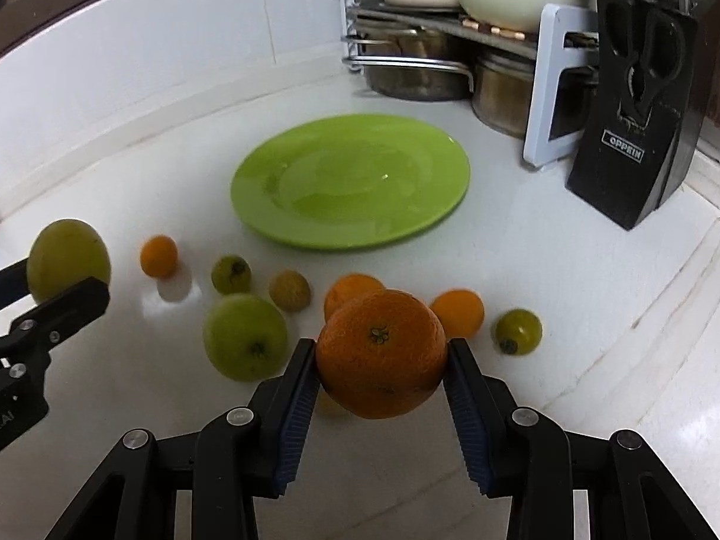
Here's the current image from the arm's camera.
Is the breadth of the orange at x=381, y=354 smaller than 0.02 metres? No
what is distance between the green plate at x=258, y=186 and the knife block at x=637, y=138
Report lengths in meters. 0.336
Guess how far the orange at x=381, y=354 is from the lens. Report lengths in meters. 0.099
